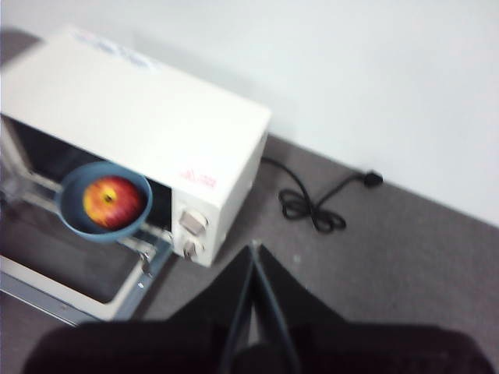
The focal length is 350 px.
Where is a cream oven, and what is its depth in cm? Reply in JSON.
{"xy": [149, 117], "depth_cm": 47.4}
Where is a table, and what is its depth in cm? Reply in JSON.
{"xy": [405, 258], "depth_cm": 68.6}
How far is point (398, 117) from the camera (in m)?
0.664
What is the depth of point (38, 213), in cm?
58.3
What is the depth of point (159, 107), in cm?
48.9
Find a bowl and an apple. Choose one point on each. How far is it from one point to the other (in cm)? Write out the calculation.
Bowl: at (74, 214), depth ≈ 47.6 cm
Apple: at (110, 201), depth ≈ 46.8 cm
Gap in the image plane ≈ 5.4 cm
Depth gap = 47.6 − 46.8 = 0.8 cm
Distance = √(gap in the image plane² + depth gap²) = √(5.4² + 0.8²) = 5.5 cm
